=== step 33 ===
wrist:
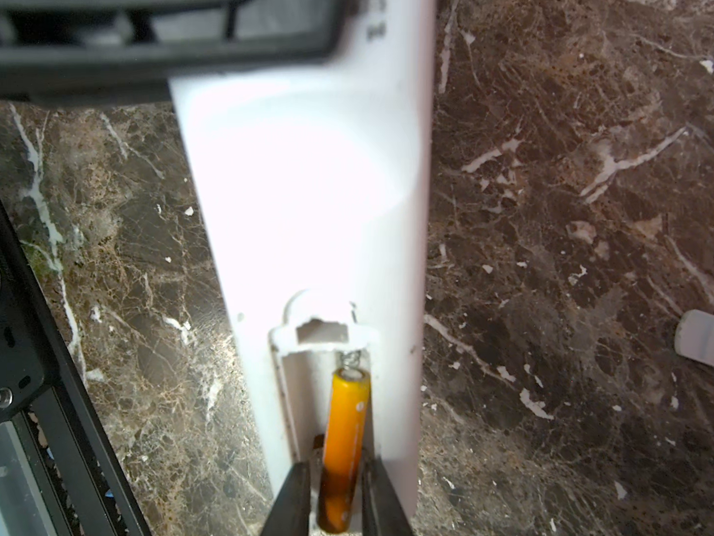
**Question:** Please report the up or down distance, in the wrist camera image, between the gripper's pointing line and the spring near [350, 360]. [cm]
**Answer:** up by 3.6

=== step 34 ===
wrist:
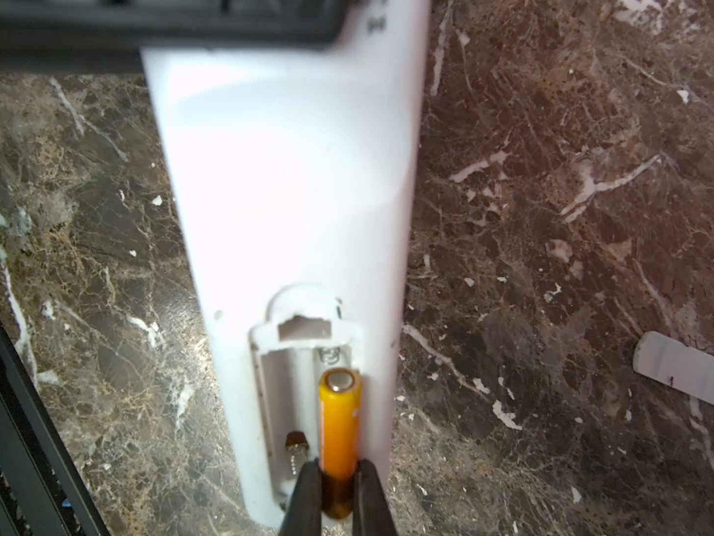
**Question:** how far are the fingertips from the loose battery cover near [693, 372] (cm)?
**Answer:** 23.5

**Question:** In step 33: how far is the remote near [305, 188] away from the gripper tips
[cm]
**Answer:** 7.5

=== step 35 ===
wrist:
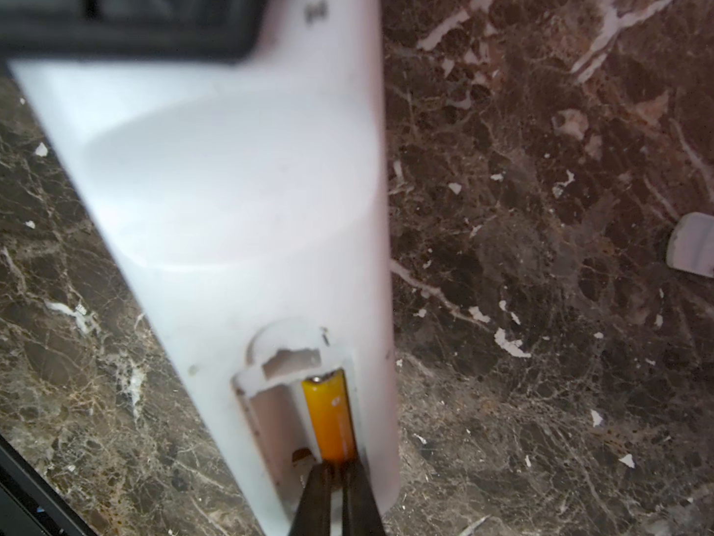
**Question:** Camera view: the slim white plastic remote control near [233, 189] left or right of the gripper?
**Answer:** left

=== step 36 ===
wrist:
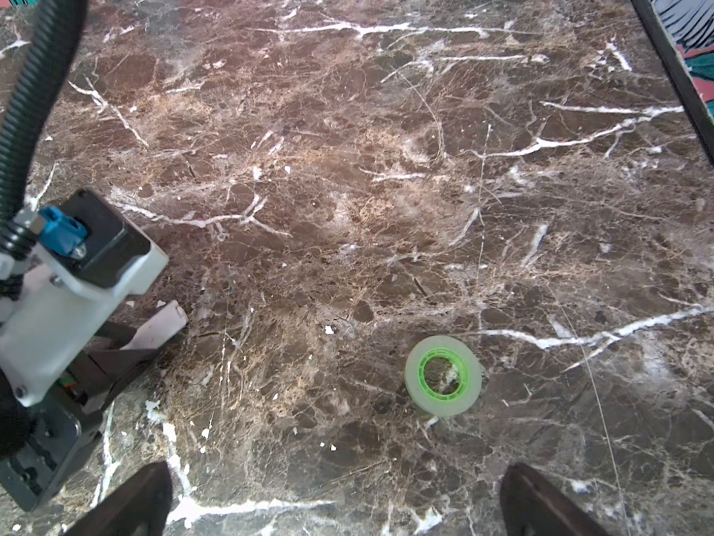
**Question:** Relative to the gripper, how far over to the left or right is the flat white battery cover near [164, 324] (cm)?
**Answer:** left by 13.2

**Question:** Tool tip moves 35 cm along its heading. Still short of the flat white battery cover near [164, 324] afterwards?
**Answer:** No

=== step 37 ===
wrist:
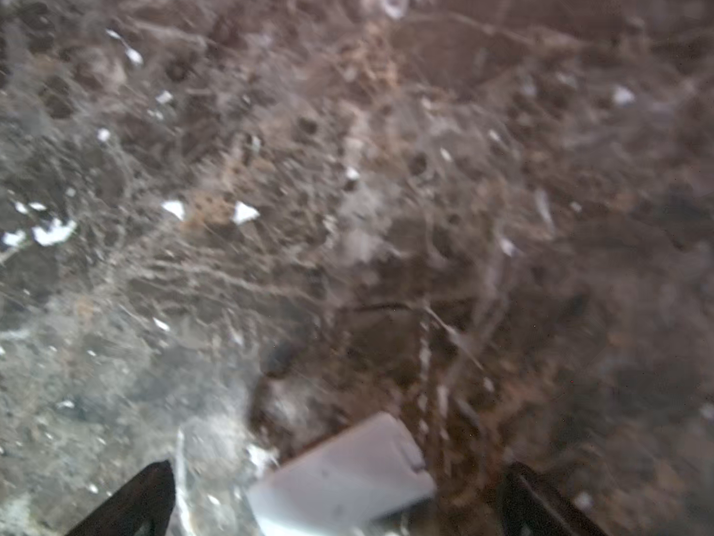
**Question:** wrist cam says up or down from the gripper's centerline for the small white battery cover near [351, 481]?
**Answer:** down

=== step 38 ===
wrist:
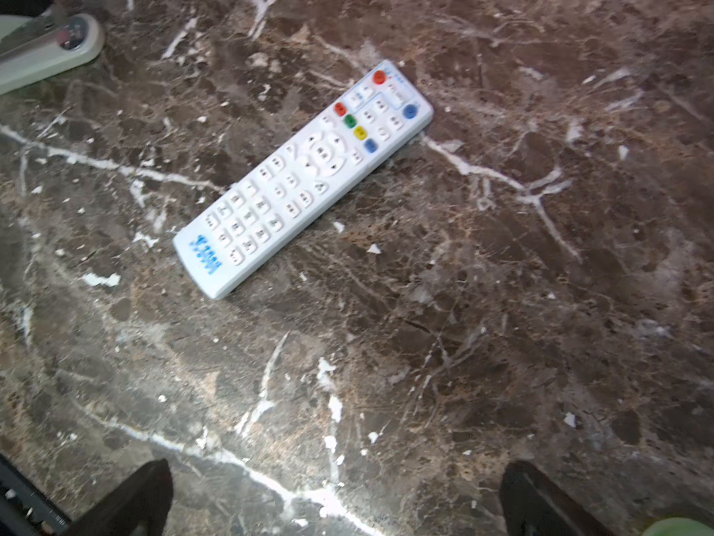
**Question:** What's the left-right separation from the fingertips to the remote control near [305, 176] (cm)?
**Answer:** left by 1.6

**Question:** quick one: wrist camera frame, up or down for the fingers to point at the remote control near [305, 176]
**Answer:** up

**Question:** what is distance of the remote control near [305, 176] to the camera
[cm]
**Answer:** 21.4

